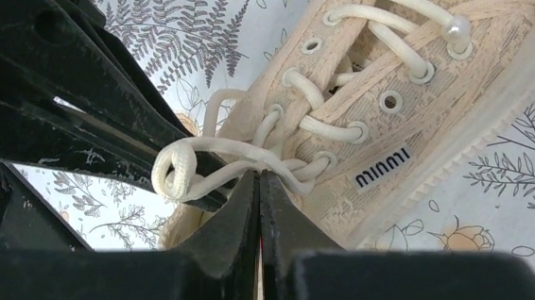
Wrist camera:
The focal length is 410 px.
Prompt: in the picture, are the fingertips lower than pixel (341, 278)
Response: no

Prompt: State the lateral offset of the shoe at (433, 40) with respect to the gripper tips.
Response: 61 mm right

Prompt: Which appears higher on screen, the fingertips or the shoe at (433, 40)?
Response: the shoe at (433, 40)

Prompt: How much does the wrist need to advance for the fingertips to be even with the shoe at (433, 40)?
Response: 36 mm

